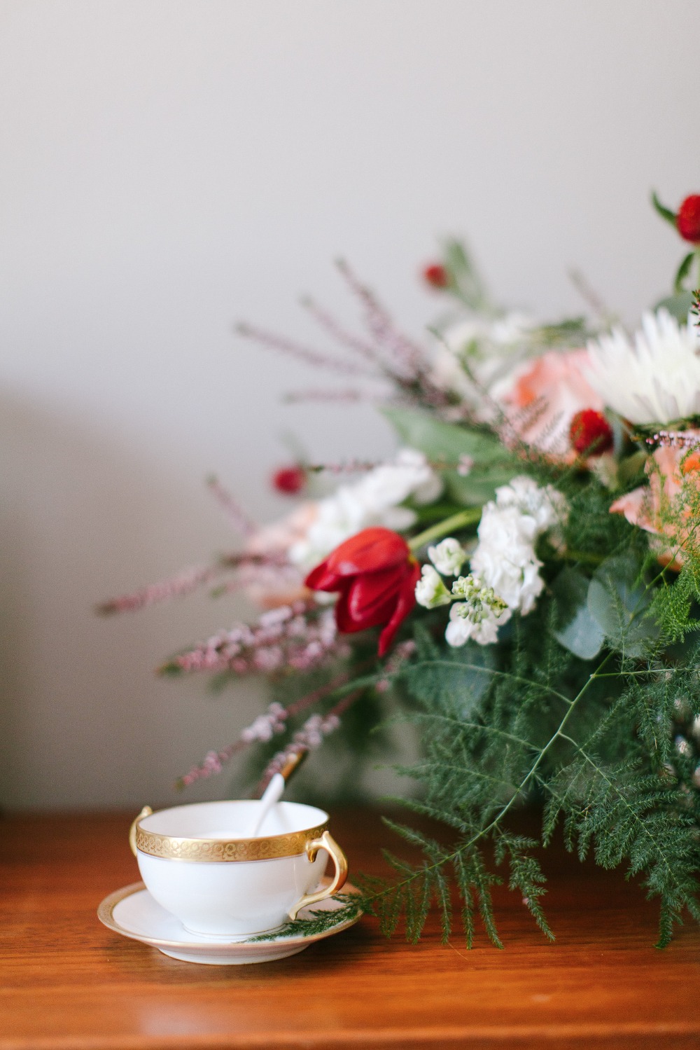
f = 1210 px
how long is the thing, the white teacup
(Unit: millimetres) No need to be exact. Tell me briefly. Answer: The longest visible dimension of the white teacup is 100 millimetres.
What's the distance to the white teacup from the camera position, in millimetres? No need to be exact. Tell me briefly. Answer: The estimated depth of the white teacup from the camera is 568 millimetres.
How far off is the silver spoon from whoever took this picture, in millimetres? No need to be exact. Tell me briefly. Answer: The silver spoon has a depth from the camera of 649 millimetres.
